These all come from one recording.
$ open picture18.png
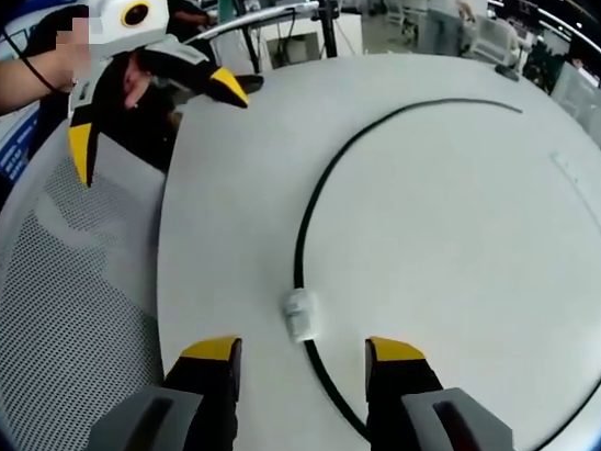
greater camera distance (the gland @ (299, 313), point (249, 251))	point (249, 251)
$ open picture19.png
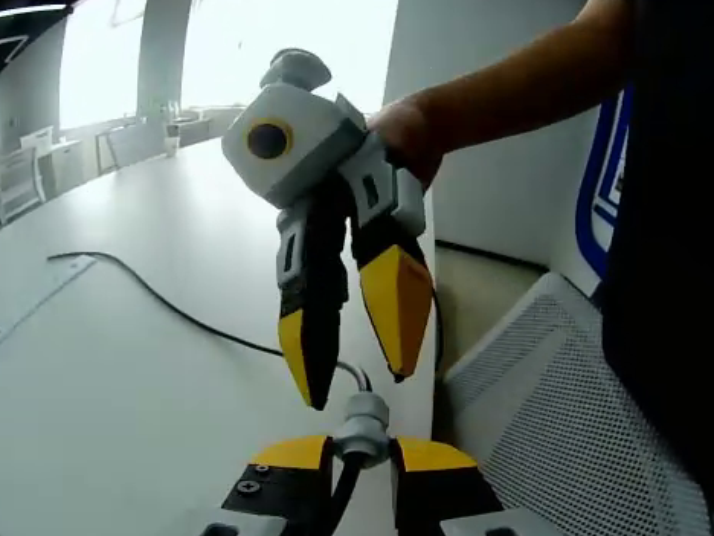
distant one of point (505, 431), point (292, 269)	point (505, 431)
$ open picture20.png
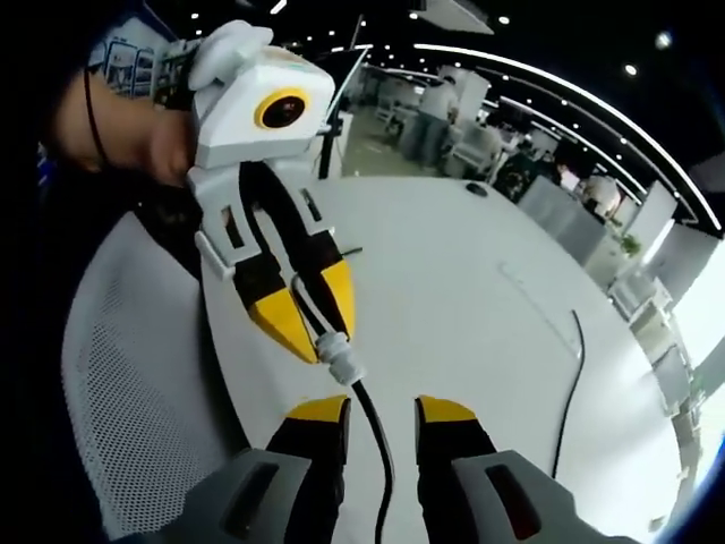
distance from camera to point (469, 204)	74.6 cm
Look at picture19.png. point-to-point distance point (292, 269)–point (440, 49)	237.7 cm
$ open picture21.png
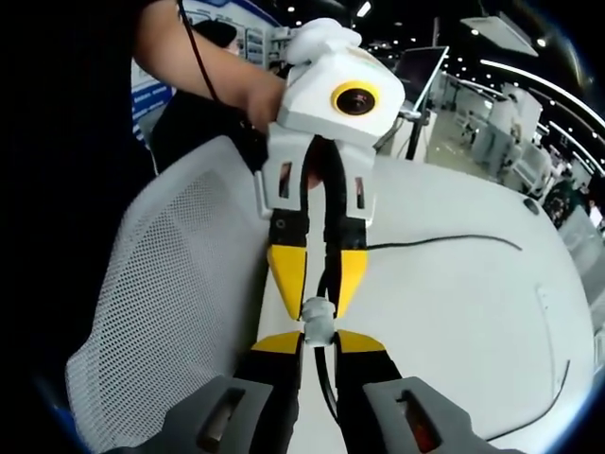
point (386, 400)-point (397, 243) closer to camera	point (386, 400)
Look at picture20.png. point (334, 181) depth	60.6 cm
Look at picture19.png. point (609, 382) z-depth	16.1 cm
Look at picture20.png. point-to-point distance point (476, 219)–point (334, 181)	43.4 cm
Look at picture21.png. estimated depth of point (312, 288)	25.2 cm
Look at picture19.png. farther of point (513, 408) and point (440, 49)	point (440, 49)
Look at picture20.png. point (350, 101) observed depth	413.6 cm
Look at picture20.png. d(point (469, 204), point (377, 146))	338.1 cm
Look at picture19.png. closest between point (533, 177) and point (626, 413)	point (626, 413)
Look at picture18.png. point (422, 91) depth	30.8 cm
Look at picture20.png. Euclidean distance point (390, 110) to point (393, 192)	448.9 cm
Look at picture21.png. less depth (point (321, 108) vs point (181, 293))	point (321, 108)
